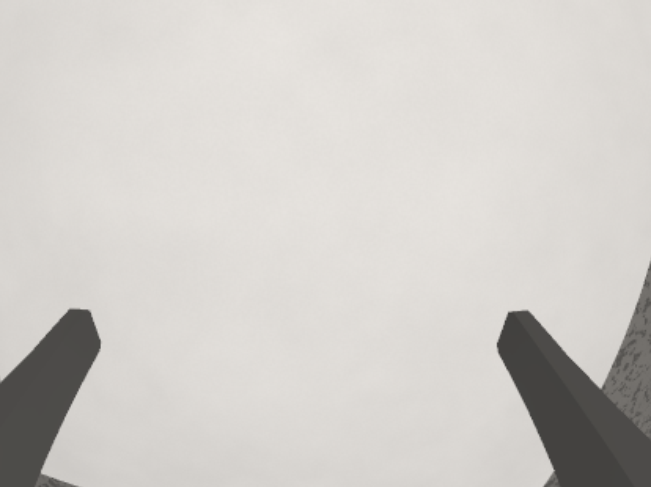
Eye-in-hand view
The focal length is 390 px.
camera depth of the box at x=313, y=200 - 10.0 cm.
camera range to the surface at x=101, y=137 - 9.0 cm.
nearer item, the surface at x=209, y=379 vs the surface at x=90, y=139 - The surface at x=90, y=139.
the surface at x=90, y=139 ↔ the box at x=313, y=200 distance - 6.5 cm.
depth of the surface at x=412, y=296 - 11.1 cm.
